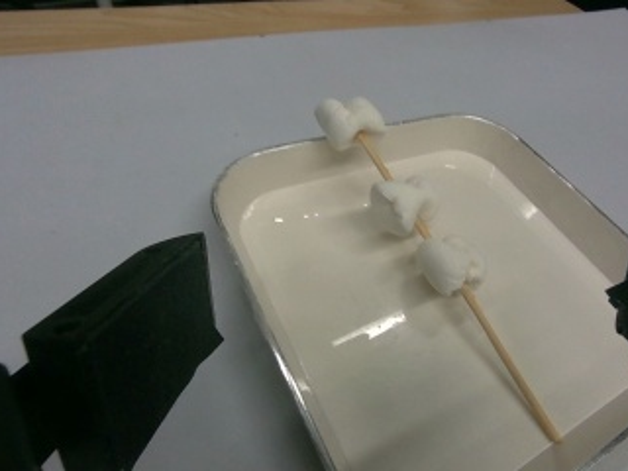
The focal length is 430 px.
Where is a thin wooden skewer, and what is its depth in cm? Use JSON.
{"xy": [422, 230], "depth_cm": 17.3}
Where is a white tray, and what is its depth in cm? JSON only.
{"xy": [411, 403], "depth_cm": 13.5}
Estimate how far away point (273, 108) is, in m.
0.227
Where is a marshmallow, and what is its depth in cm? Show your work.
Position in the image: (350, 118)
Edge pixels: (324, 130), (374, 107)
Apparent size = √((374 − 324)² + (130 − 107)²) = 55 px
Physical size ≈ 2.3 cm
Depth = focal length × physical size ÷ apparent size = 430 × 2.3 ÷ 55 = 18.0 cm
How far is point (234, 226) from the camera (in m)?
0.163
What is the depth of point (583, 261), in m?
0.188
